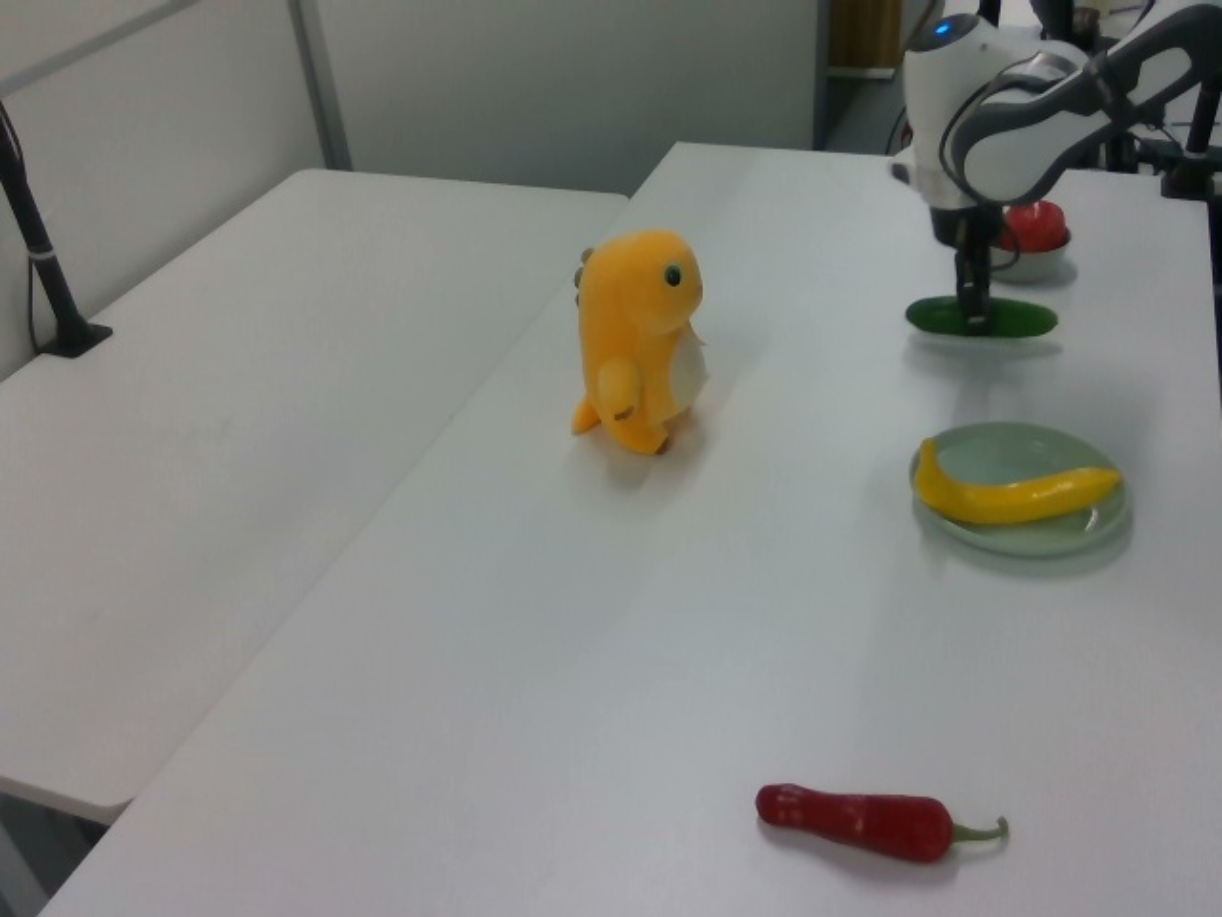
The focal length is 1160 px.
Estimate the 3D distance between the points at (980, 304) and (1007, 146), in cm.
26.1
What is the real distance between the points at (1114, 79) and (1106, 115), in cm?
3.2
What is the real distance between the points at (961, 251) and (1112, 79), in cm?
30.1
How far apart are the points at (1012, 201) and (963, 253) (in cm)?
17.9
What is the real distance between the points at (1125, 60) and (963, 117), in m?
0.20
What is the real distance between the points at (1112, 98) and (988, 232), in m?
0.27
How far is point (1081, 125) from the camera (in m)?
1.00
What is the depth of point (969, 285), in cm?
124.9
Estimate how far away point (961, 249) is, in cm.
125.1
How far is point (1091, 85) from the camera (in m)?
0.98
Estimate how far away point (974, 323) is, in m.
1.32
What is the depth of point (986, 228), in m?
1.23
